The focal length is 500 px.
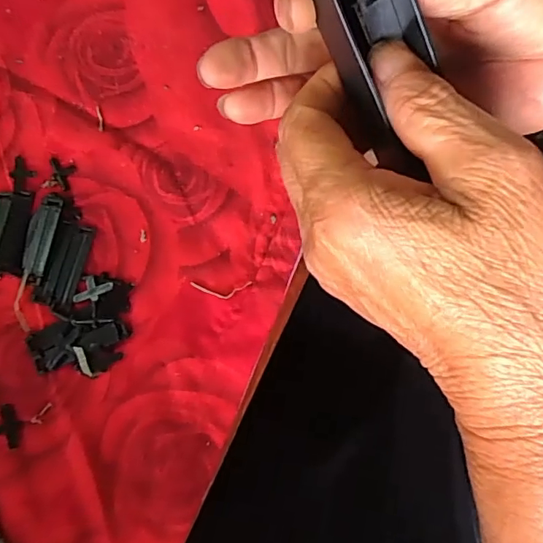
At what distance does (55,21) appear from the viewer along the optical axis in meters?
0.297

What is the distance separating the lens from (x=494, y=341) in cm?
13.9

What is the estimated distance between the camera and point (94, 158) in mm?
275

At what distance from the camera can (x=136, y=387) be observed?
24.3 cm

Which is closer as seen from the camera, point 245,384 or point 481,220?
point 481,220

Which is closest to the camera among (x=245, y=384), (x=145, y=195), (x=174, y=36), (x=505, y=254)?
(x=505, y=254)

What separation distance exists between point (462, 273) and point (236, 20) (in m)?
0.231

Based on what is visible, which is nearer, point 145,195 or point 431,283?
point 431,283

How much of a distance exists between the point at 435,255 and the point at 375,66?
0.070 metres

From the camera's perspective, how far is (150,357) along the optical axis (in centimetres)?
24.7

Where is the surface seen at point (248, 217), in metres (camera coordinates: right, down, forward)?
(-0.012, -0.028, 0.266)

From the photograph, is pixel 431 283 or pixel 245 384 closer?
pixel 431 283

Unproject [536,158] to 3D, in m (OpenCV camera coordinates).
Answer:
(0.074, -0.031, 0.139)

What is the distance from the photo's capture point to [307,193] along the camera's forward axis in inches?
6.33

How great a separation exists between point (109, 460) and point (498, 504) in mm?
166

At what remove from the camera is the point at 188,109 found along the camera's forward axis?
283mm

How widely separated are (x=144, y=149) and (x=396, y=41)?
0.157 m

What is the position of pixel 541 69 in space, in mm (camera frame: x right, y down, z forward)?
(106, -79, 196)

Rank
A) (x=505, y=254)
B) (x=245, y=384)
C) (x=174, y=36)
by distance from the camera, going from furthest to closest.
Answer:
(x=174, y=36) → (x=245, y=384) → (x=505, y=254)

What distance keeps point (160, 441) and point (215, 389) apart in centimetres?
3.5

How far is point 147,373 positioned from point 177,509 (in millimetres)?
63

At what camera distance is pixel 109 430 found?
237 millimetres

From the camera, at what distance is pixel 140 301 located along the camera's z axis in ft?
0.834
